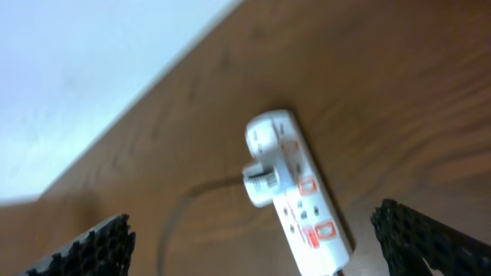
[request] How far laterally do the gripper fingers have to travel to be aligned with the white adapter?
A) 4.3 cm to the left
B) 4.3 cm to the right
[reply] B)
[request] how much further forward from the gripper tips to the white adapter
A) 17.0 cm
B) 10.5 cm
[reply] A)
